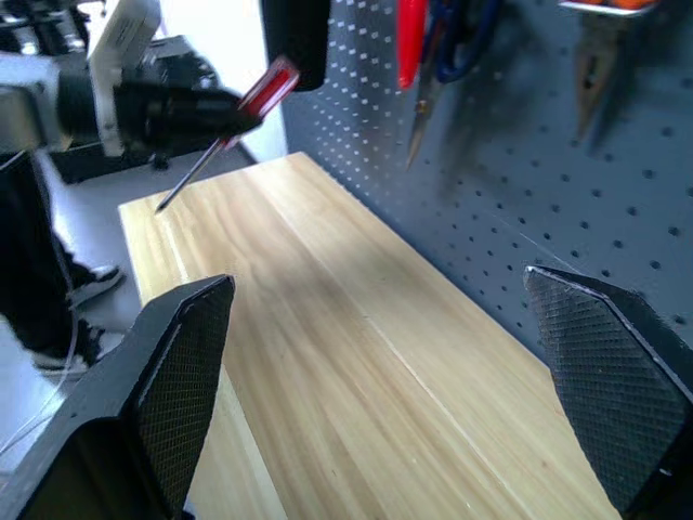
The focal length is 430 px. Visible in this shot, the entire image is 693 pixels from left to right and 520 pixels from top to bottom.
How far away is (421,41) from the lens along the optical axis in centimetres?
29.9

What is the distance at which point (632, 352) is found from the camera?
6.7 centimetres

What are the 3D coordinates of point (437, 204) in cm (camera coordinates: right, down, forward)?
(10.5, -5.7, 46.1)

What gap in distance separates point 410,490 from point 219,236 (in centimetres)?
37.7

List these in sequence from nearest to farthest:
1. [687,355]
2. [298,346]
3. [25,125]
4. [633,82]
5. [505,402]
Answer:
[687,355] < [633,82] < [25,125] < [505,402] < [298,346]

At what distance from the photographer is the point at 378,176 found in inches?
21.90

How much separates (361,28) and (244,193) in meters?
0.285

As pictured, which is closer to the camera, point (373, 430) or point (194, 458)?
point (194, 458)

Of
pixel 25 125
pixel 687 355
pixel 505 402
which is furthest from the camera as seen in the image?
pixel 505 402

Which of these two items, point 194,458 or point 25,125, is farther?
point 25,125

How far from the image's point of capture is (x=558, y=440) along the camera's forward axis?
1.020 ft

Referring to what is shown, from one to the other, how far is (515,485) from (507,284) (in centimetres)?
17.3

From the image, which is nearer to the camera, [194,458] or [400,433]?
[194,458]

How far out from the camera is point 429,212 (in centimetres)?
48.2

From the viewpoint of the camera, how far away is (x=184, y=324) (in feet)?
0.243

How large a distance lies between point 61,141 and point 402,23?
254mm

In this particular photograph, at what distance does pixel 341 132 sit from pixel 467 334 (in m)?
0.346

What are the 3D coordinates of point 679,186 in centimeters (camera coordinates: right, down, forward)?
(19.1, -3.9, 23.7)

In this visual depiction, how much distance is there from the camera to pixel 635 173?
255 millimetres

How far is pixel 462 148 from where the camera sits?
0.386 meters

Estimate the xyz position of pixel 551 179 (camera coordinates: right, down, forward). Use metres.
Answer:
(0.155, -0.057, 0.311)

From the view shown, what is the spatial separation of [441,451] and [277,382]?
14.7 cm

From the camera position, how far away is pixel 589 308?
7.8cm
